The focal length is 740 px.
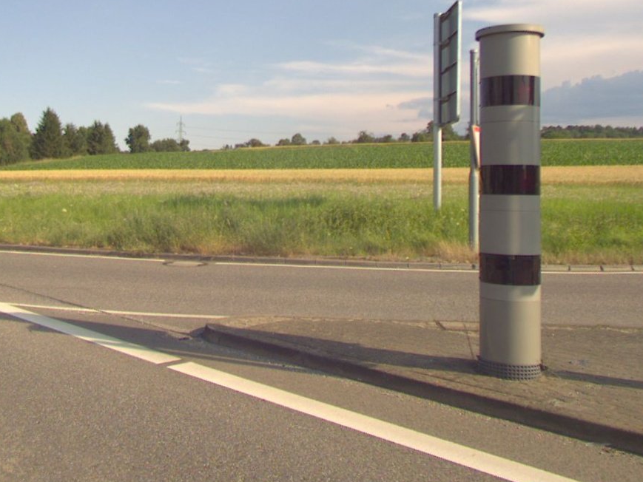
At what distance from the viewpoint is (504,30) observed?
5239 mm

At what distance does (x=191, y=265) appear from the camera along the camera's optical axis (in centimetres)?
1237

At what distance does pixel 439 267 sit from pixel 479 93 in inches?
123

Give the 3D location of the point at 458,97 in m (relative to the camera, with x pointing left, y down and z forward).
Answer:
(-2.92, -3.06, 16.59)

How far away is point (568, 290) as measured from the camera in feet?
34.2

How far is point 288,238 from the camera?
13322 mm

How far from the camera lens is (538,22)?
17.1 ft

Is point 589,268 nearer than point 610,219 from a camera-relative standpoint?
Yes

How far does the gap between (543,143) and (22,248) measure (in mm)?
11290

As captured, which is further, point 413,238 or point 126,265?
point 413,238

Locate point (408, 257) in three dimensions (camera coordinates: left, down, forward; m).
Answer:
(-1.44, 0.26, 13.29)

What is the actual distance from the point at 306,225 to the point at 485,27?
335 inches

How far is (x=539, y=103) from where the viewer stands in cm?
526

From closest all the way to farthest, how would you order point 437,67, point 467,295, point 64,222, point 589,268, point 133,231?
point 467,295, point 589,268, point 133,231, point 64,222, point 437,67

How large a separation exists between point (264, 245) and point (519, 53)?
27.0ft

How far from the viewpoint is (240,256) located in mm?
12937

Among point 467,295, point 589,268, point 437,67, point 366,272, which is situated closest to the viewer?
point 467,295

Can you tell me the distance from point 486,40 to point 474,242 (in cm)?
825

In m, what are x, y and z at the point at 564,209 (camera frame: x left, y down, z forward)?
(-5.27, -0.72, 17.54)

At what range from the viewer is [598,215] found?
17.1 meters

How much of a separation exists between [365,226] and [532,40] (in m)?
10.4

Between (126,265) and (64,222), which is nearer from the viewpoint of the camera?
(126,265)

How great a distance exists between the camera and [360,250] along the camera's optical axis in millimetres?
13377
